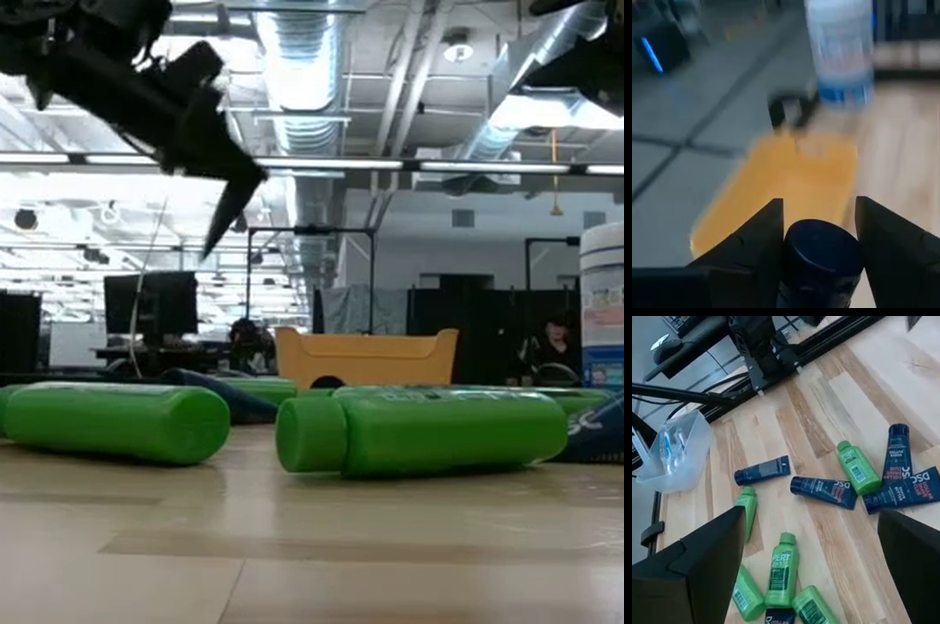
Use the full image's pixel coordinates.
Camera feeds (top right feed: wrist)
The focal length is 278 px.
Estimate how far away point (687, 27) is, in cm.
399.4
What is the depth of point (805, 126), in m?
0.539
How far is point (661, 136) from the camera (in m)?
2.337
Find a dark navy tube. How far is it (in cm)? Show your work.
Position in the image: (819, 257)
Edges: (783, 261), (862, 270)
Size in pixels = sqrt((862 - 783)^2 + (270 - 261)^2) = 80 px
Actual size ≈ 2.5 cm
Depth = focal length * actual size / size in pixels = 278 * 2.5 / 80 = 8.7 cm
